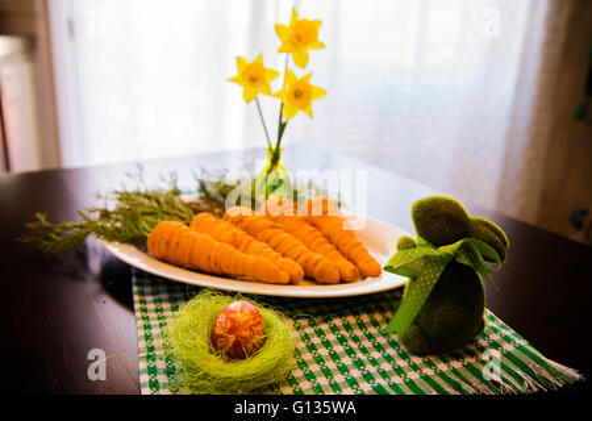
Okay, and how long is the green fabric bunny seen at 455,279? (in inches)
5.5 inches.

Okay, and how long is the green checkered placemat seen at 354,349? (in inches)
16.2 inches.

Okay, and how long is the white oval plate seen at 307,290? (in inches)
12.7 inches.

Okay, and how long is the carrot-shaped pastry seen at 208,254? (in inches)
6.2 inches.

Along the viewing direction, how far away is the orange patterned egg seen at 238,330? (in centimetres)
64.5 centimetres.

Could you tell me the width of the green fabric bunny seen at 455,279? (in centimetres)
8.6 centimetres.

